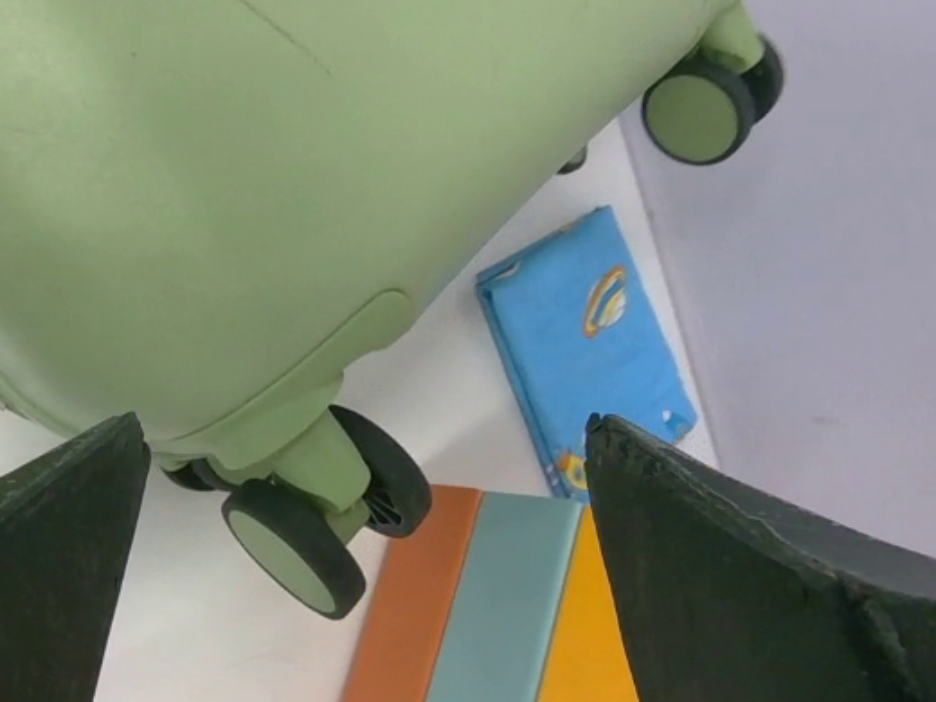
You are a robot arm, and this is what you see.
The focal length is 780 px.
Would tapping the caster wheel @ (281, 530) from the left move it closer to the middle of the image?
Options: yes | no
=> yes
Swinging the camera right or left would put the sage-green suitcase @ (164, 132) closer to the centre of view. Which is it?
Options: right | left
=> left
